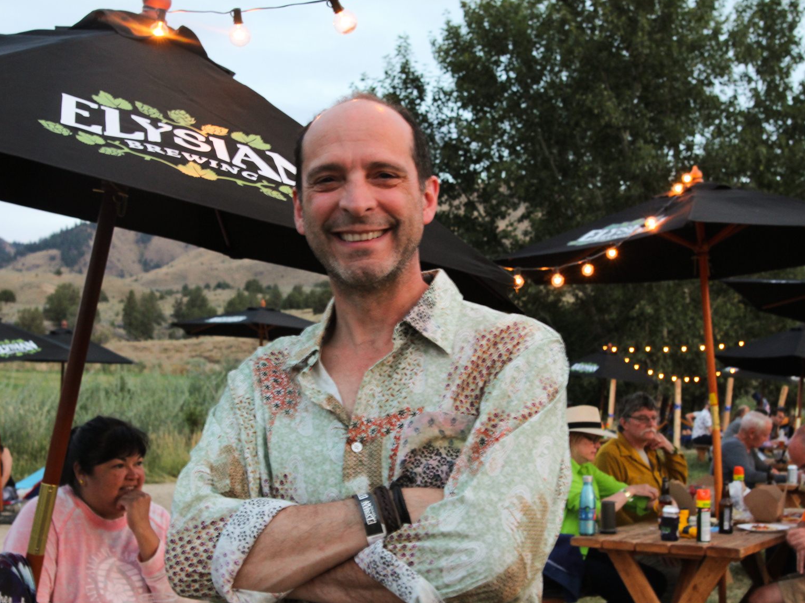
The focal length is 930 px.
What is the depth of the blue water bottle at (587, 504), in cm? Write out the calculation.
Opposite edges: (587, 474), (587, 535)
Real span ~ 37.1 cm
Span in pixels = 535 - 474 = 61 px
Distance from the camera = focal length * real span / span in pixels = 930 * 37.1 / 61 = 565.6 cm
